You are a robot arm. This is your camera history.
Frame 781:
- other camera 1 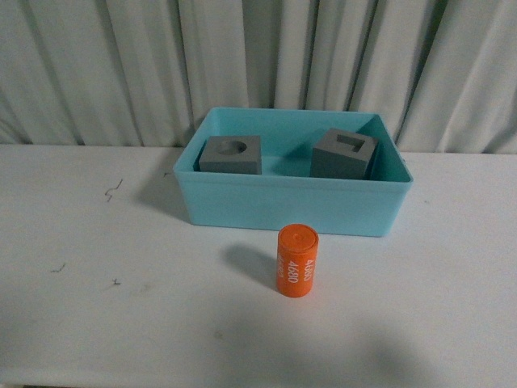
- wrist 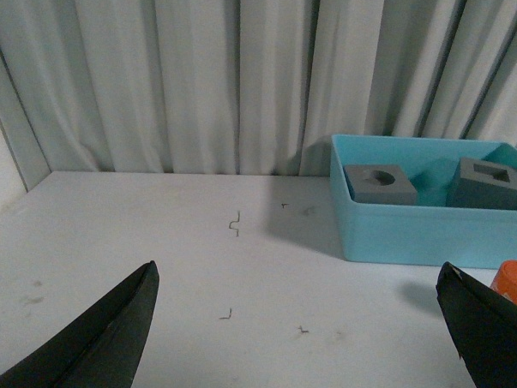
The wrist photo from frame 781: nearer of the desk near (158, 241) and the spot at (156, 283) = spot at (156, 283)
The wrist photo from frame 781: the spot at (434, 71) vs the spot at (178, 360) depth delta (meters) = 0.227
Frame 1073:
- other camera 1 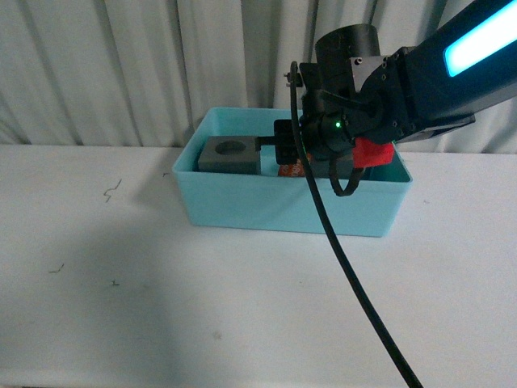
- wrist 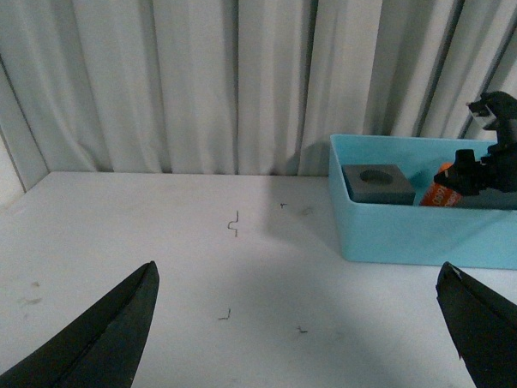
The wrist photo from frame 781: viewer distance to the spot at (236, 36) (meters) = 0.550
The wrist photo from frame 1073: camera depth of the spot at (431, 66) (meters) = 0.568
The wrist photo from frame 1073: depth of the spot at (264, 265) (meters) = 0.478
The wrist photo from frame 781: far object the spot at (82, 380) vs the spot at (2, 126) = spot at (2, 126)
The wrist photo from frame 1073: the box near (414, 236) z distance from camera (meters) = 0.443
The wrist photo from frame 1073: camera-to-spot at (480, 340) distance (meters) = 0.082
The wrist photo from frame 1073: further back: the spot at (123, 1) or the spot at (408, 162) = spot at (408, 162)
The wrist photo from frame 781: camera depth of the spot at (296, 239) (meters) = 0.526
